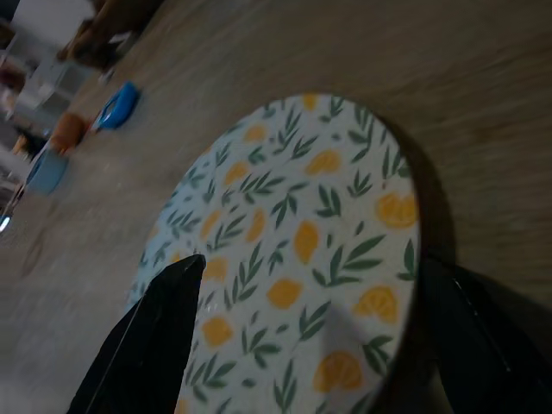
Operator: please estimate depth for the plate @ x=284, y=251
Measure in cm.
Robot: Around 15.8 cm
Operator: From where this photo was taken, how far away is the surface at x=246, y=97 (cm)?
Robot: Around 25.8 cm
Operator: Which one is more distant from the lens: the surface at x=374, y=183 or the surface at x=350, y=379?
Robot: The surface at x=374, y=183
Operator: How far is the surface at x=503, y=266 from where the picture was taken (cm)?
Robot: Around 10.1 cm
